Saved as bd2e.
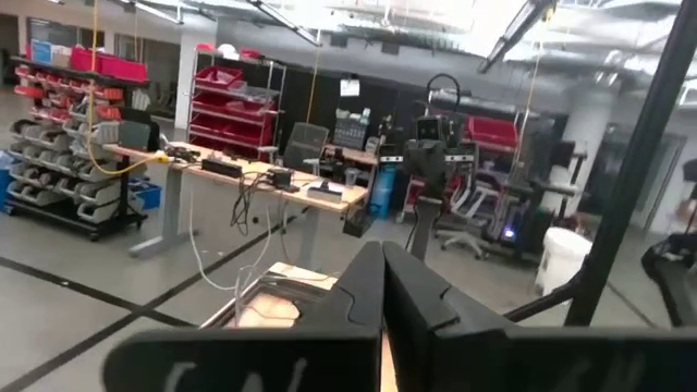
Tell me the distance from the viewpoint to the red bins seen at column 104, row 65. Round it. About 2.4 meters.
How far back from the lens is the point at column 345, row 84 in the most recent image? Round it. About 4.9 meters.
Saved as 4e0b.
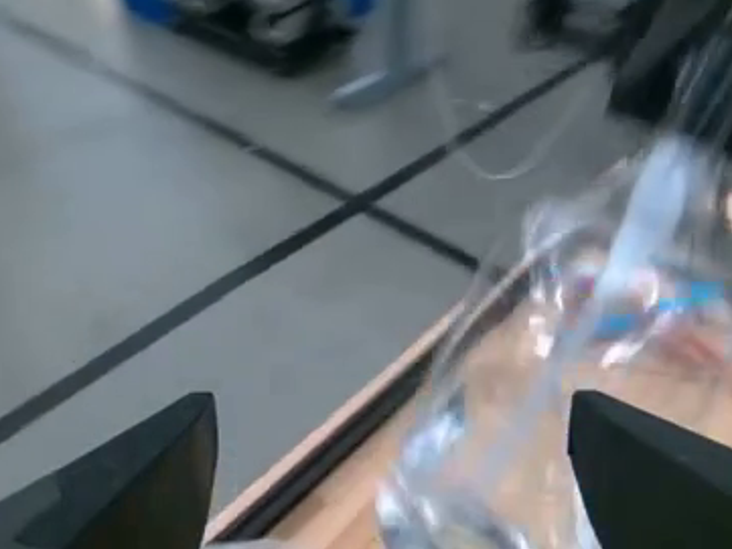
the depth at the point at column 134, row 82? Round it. About 3.0 meters.
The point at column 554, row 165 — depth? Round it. About 2.5 meters.
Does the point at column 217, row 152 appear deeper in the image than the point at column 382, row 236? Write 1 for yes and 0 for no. 1
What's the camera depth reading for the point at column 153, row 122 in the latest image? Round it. About 2.7 meters.
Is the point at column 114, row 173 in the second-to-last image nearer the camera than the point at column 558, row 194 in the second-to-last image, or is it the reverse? The point at column 114, row 173 in the second-to-last image.
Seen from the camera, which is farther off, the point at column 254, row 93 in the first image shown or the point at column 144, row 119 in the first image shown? The point at column 254, row 93 in the first image shown.
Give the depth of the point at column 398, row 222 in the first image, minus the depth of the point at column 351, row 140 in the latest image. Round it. 2.0 meters.
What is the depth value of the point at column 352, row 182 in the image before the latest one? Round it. About 2.6 meters.
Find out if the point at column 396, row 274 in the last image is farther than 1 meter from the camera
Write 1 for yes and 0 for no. 1
